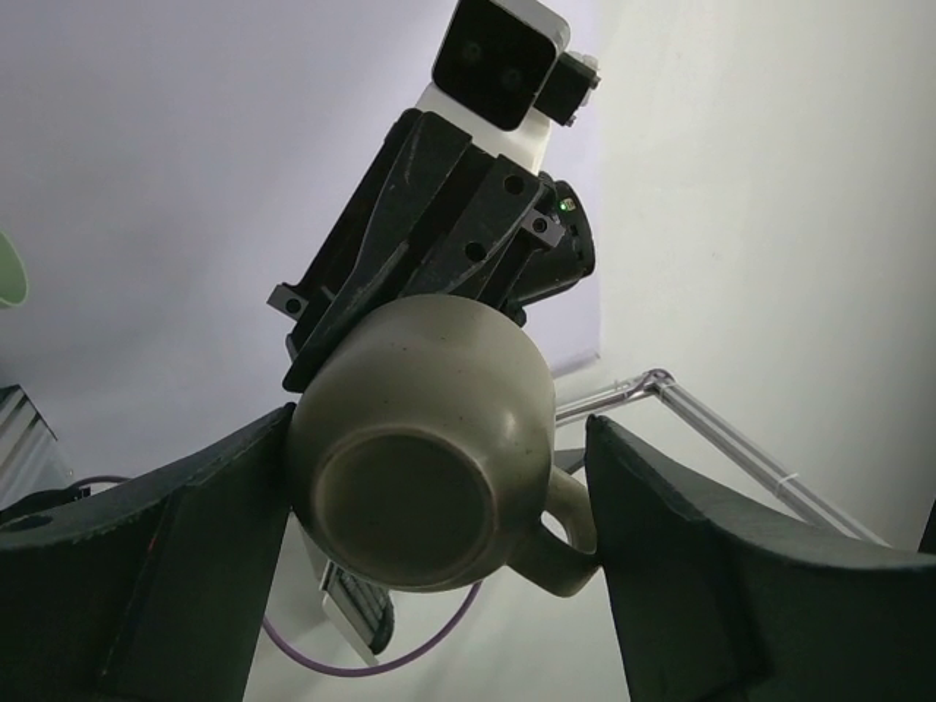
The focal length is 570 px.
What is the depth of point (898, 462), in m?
1.699
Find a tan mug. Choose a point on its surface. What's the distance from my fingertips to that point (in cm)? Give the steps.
Where the fingertips would meet: pixel (443, 422), depth ≈ 14.9 cm
Tan mug: pixel (424, 478), depth ≈ 10.7 cm
Forward = object depth - fingertip depth = 10.7 - 14.9 = -4.2 cm
Right of the fingertips ≈ -0.2 cm
Down from the fingertips ≈ 0.6 cm
Distance = √(forward² + right² + down²) = √((-4.2)² + (-0.2)² + 0.6²) = 4.2 cm
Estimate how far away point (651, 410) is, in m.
1.163
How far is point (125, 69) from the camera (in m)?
0.619
